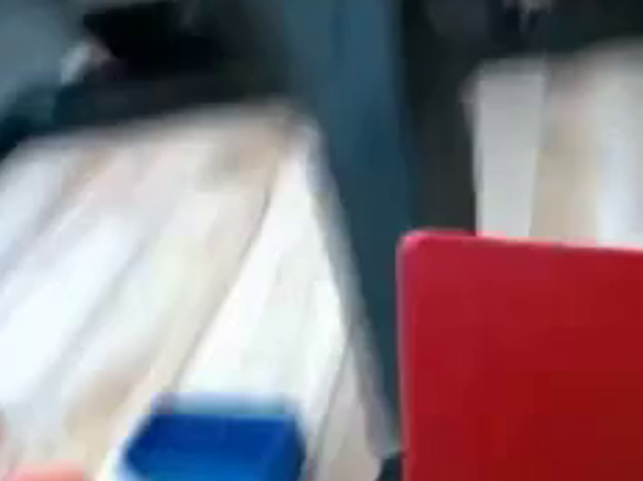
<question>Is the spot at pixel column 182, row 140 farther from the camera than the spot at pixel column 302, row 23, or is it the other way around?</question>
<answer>spot at pixel column 182, row 140</answer>
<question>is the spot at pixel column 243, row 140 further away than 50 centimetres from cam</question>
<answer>Yes.</answer>
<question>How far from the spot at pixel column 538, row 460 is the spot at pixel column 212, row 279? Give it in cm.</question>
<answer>43</answer>
